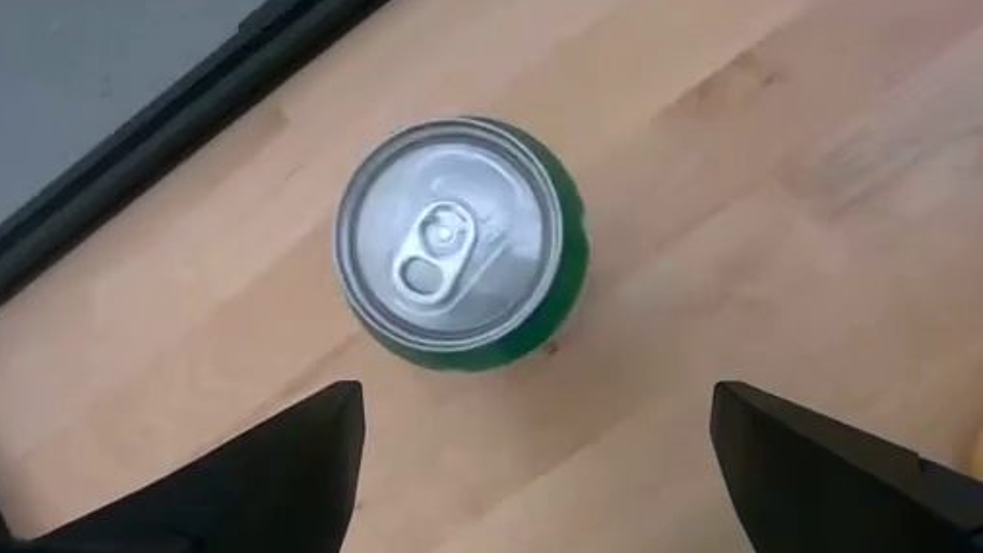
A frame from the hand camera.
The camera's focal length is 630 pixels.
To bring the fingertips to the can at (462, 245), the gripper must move 2 cm left, 2 cm up and 4 cm forward.
